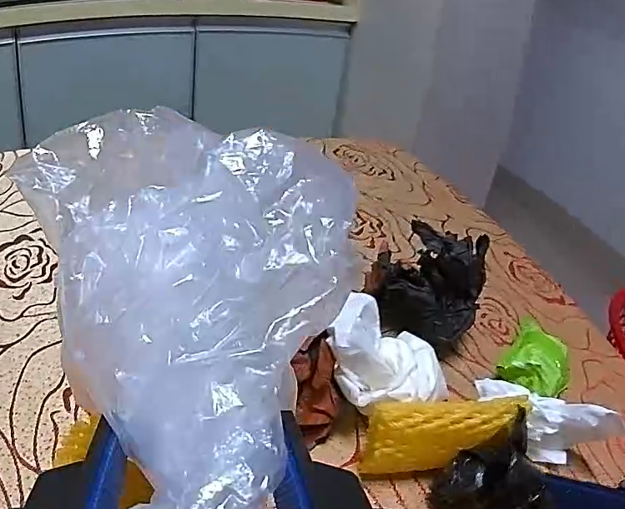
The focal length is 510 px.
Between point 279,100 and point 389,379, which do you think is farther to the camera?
point 279,100

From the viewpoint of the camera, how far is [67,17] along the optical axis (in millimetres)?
831

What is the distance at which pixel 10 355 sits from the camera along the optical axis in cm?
24.1

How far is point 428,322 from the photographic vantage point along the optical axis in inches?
11.93

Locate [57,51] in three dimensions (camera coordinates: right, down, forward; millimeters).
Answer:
(-466, -407, 852)

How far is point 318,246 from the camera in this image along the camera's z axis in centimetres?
13.3

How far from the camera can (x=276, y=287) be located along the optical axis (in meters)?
0.126

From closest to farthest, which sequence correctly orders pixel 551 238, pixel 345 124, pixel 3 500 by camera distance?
1. pixel 3 500
2. pixel 345 124
3. pixel 551 238

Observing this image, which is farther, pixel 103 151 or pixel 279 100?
pixel 279 100

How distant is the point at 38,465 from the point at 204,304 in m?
0.144

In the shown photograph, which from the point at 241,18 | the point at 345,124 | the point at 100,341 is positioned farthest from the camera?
the point at 345,124

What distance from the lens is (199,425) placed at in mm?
107

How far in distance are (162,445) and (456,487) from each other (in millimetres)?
155

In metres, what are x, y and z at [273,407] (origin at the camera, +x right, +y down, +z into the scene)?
(-0.008, 0.035, 0.114)

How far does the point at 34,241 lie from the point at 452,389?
299mm

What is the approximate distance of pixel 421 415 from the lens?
20.9 cm

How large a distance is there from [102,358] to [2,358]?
0.179 metres

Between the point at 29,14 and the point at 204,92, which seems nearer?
the point at 29,14

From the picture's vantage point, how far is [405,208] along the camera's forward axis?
47.7cm

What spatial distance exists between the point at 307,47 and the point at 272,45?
0.088 m

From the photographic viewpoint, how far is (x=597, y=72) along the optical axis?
6.322 ft

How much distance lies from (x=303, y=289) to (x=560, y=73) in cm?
245.7

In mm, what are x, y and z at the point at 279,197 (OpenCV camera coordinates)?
(-8, -15, 137)
